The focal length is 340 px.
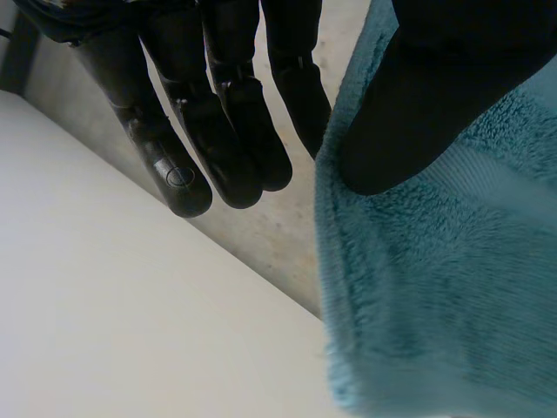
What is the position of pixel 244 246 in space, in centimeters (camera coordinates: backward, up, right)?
(-64.2, -6.4, -6.4)

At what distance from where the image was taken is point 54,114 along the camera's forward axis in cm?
78.3

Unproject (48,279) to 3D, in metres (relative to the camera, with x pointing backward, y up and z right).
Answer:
(-0.399, -0.080, -0.272)

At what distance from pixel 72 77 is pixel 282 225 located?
58.7cm

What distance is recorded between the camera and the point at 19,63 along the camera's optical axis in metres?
0.775

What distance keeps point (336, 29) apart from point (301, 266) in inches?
15.28

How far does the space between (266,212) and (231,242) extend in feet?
0.313

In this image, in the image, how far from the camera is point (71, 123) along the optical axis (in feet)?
2.521

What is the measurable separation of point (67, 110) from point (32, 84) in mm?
124

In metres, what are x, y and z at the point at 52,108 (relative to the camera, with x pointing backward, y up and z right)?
(-0.784, 0.240, -0.525)

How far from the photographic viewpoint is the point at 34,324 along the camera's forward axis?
345 mm

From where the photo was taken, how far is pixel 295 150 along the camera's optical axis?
584mm

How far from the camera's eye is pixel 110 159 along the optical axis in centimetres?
73.8

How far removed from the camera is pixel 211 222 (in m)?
0.664

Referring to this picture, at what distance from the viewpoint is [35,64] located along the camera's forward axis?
787 mm

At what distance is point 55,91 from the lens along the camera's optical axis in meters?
0.777
